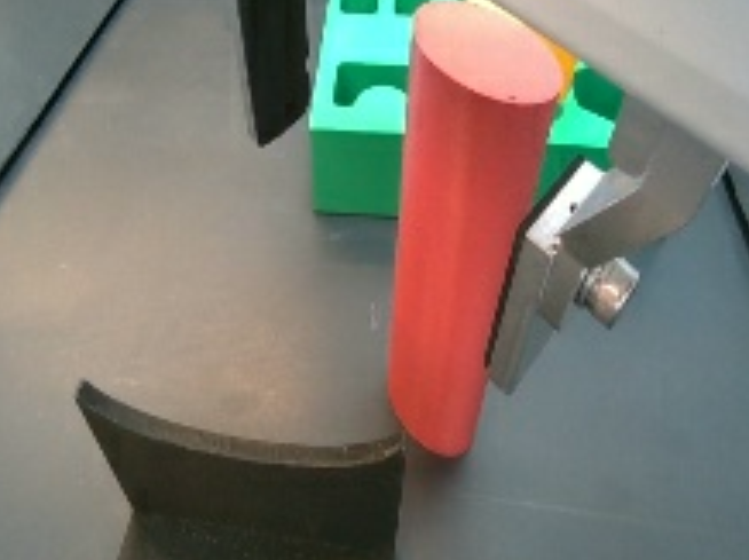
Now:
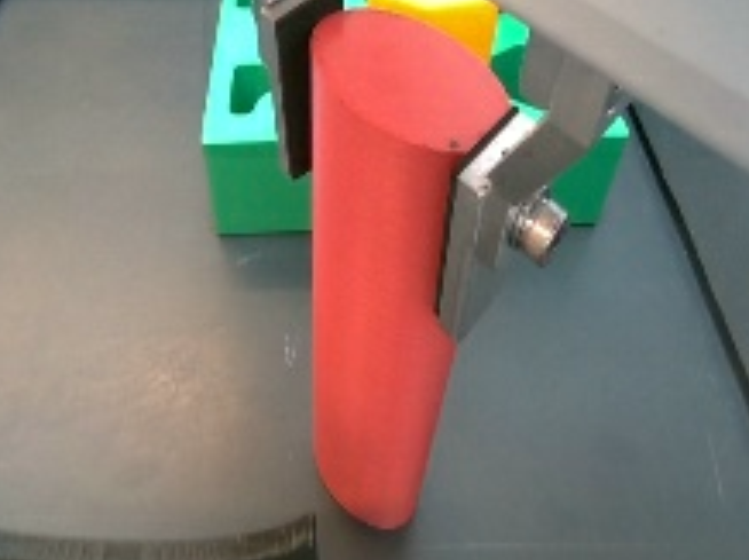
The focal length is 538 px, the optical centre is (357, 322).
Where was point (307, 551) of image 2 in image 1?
[399, 460]
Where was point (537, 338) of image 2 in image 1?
[602, 333]
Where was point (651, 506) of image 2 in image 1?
[701, 495]
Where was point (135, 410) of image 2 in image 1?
[240, 351]
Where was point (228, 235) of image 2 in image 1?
[323, 212]
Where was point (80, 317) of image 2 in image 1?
[195, 269]
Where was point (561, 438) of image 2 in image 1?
[619, 423]
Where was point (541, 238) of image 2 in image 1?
moved
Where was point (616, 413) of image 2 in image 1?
[674, 409]
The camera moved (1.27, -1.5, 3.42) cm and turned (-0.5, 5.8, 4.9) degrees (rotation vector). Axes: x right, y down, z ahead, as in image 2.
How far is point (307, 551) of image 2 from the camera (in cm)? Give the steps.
In image 1: (399, 460)
Lens distortion: small, but non-square pixels can throw off triangulation
Depth: about 15.4 cm
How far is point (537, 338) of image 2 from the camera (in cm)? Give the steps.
In image 1: (602, 333)
Lens distortion: small
With the camera's turn undone = (602, 333) rotated by (0.5, -5.8, -4.9) degrees = (539, 310)
Shift in y = 310 - 338 = -28 px
Pixels from centre = 310 - 322 = -12 px
Depth = (focal length * move down - pixels from centre * move ahead) / shift = (538 * (-1.5) - (-12) * 3.42) / (-28) = (-807 - (-41.04)) / (-28) = -765.96 / (-28) = 27.4 cm
